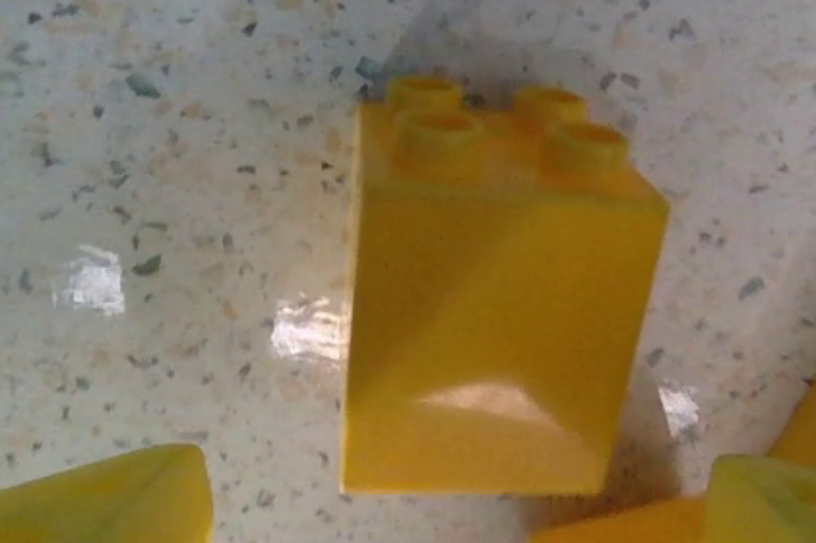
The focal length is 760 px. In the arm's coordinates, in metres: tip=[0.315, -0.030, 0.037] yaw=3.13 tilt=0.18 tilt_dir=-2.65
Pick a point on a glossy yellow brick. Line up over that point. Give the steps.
Glossy yellow brick: at (495, 313)
Where the gripper would land: (455, 491)
Offset right in the image ~ 0.004 m
Offset up in the image ~ 0.027 m
Image right, in the arm's axes = (cos(yaw), sin(yaw)) = (cos(3.13), sin(3.13)) = (-1.000, 0.012)
Image up, in the arm's axes = (-sin(yaw), cos(yaw)) = (-0.012, -1.000)
Move = offset right * image right + offset up * image up = 0.004 * (-1.000, 0.012) + 0.027 * (-0.012, -1.000) = (-0.004, -0.027) m
New position = tip + move = (0.315, -0.030) + (-0.004, -0.027) = (0.311, -0.057) m
Distance to move = sqrt((-0.004)**2 + (-0.027)**2) = 0.027 m
Lined up before moving (within 0.02 m)? 0.027 >= 0.02, so no
